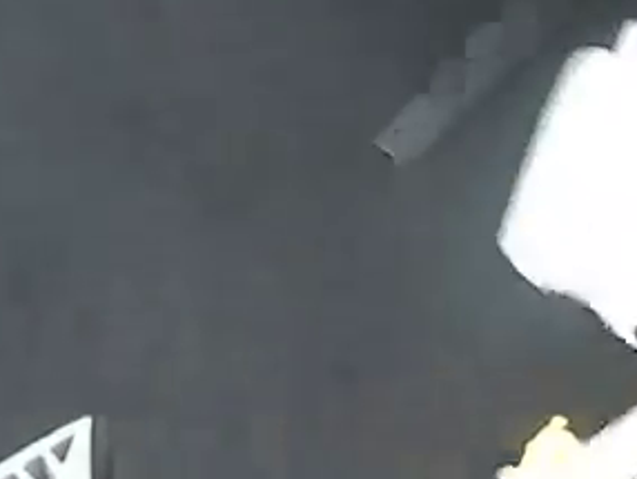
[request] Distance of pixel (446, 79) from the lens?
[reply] About 24.9 centimetres from the camera.
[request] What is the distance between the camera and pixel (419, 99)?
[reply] I'd say 24.9 centimetres.
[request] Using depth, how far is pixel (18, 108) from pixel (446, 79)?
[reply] Approximately 10.3 centimetres.
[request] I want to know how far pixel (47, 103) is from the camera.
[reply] About 24.3 centimetres.
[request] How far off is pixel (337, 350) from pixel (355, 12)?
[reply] Somewhere around 8.1 centimetres.
